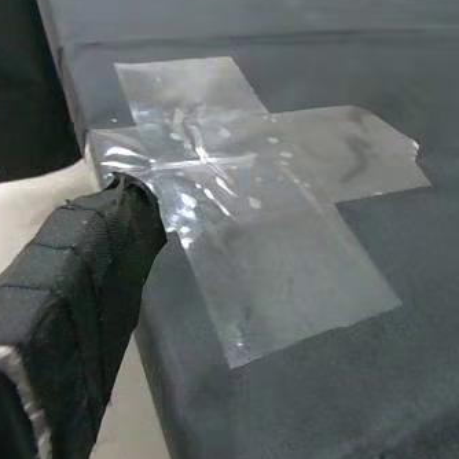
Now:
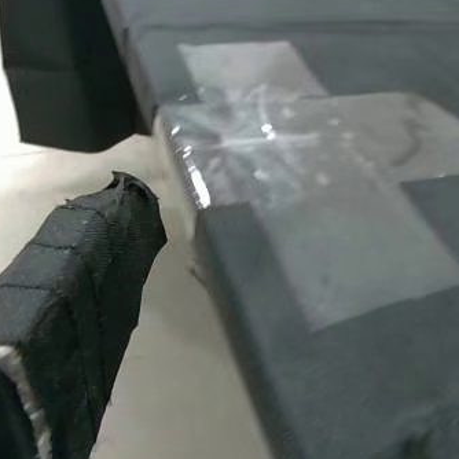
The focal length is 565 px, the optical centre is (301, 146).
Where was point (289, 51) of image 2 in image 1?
[230, 67]
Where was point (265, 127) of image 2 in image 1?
[199, 149]
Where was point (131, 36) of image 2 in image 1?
[65, 56]
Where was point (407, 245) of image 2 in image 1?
[339, 270]
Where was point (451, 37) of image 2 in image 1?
[401, 46]
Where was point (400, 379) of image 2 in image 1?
[321, 418]
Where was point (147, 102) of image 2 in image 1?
[79, 126]
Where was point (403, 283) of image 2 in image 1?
[332, 312]
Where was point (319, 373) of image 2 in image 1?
[235, 415]
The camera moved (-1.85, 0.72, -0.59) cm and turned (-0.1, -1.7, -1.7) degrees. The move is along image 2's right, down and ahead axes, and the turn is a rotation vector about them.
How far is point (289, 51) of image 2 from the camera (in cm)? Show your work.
Same point in image 1: (230, 67)
Lens distortion: small
With the camera's turn undone = (230, 67) rotated by (0.1, 1.7, 1.7) degrees = (249, 64)
Parallax in x = 249 - 289 = -40 px
Pixels from centre = 249 - 301 = -52 px
Depth = (focal length × move right - pixels from centre × move ahead) / parallax = (565 × (-1.85) - (-52) × (-0.59)) / (-40) = (-1045.25 - 30.68) / (-40) = -1075.93 / (-40) = 26.9 cm
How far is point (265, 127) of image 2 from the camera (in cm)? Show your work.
Same point in image 1: (199, 149)
Lens distortion: small
With the camera's turn undone = (199, 149) rotated by (0.1, 1.7, 1.7) degrees = (216, 145)
Parallax in x = 216 - 265 = -49 px
Pixels from centre = 216 - 301 = -85 px
Depth = (focal length × move right - pixels from centre × move ahead) / parallax = (565 × (-1.85) - (-85) × (-0.59)) / (-49) = (-1045.25 - 50.15) / (-49) = -1095.4 / (-49) = 22.4 cm
